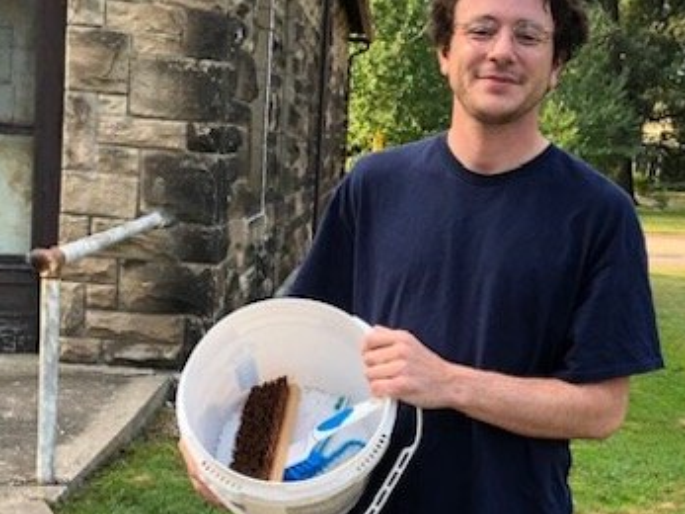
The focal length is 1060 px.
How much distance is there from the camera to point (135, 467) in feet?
13.7

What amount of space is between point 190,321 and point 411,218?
3.76 metres

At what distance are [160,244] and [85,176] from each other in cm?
49

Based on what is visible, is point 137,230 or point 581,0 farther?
point 137,230

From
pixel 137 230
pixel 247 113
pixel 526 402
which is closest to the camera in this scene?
pixel 526 402

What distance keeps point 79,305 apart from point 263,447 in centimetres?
385

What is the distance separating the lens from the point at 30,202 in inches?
223

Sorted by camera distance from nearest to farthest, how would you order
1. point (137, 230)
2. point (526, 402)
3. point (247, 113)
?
point (526, 402) → point (137, 230) → point (247, 113)

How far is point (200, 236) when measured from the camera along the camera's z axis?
17.8 feet

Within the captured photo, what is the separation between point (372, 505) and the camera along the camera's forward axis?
5.61 feet

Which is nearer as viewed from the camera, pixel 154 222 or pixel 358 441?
pixel 358 441

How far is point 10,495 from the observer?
3.60 meters

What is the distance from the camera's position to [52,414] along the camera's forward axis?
12.1 feet

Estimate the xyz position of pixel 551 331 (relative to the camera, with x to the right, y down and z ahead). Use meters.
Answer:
(0.34, 0.12, 1.69)

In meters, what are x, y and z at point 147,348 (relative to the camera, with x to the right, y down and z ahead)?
(-0.99, 0.47, 5.46)

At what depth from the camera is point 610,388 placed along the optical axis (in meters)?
1.64

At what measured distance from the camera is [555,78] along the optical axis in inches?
70.9

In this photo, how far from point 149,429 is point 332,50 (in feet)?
31.1

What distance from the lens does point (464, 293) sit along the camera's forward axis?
1711 mm

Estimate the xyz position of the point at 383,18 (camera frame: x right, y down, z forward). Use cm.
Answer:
(107, -595, 2702)

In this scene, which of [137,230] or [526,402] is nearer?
[526,402]

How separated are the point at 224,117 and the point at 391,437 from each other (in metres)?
3.92

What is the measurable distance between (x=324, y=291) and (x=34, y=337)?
3.87 metres
